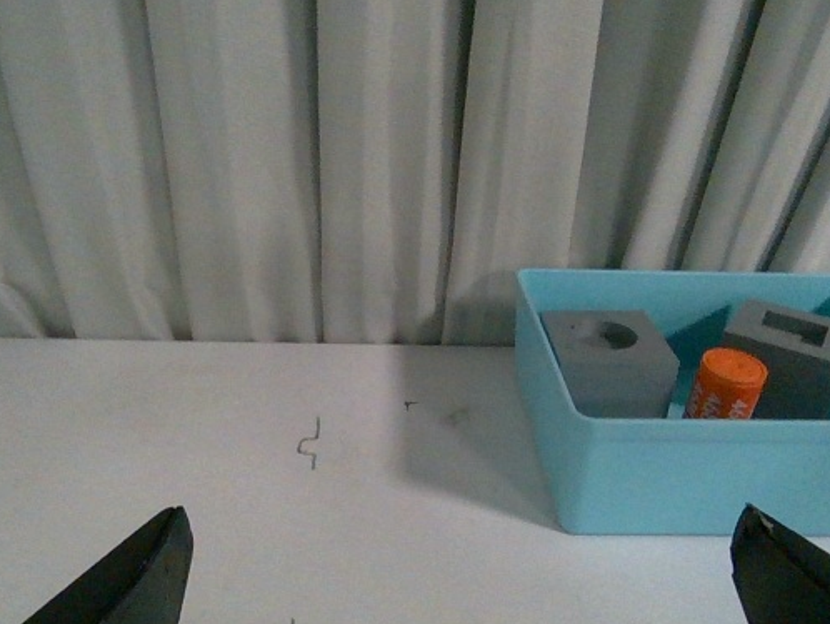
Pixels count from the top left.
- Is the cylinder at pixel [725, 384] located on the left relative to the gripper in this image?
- No.
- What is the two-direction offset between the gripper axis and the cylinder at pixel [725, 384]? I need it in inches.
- To line the gripper up with the cylinder at pixel [725, 384] in its own frame, it should move 9.1 in right and 6.8 in down.
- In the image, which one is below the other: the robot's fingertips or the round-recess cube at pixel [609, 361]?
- The robot's fingertips appear below the round-recess cube at pixel [609, 361] in the image.
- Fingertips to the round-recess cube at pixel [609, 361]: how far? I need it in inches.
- The round-recess cube at pixel [609, 361] is located 16.7 in from the end effector's fingertips.
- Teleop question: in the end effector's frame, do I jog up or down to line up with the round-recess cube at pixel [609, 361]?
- In the tool frame, the vertical direction toward the round-recess cube at pixel [609, 361] is down.
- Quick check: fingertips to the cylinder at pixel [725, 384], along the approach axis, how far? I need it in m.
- The along-axis distance from the fingertips to the cylinder at pixel [725, 384] works out to 0.326 m.
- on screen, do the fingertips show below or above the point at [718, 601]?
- The fingertips appear above the point at [718, 601] in the 2D image.
